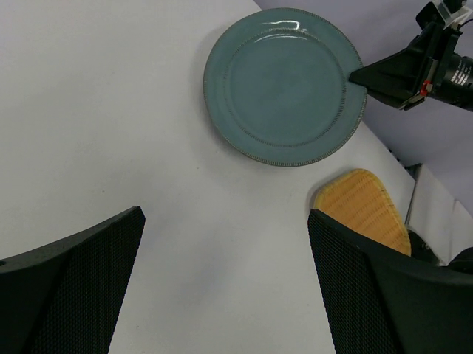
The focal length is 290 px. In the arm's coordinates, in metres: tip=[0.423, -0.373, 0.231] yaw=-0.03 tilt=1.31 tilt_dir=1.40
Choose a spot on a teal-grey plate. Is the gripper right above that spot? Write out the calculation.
Teal-grey plate: at (284, 85)
Where the gripper would land: (144, 258)
Gap right in the image: about 0.142 m
Gap up in the image: about 0.232 m
Image right, in the arm's axes = (cos(yaw), sin(yaw)) = (cos(-0.03), sin(-0.03)) = (1.000, -0.030)
Image up, in the arm's axes = (-sin(yaw), cos(yaw)) = (0.030, 1.000)
Move = gap right * image right + gap up * image up = 0.142 * (1.000, -0.030) + 0.232 * (0.030, 1.000) = (0.149, 0.228) m
New position = tip + move = (0.423, -0.373) + (0.149, 0.228) = (0.572, -0.145) m
Length of the move = sqrt(0.149^2 + 0.228^2) = 0.272 m
Lined up (within 0.02 m)? 0.272 >= 0.02, so no
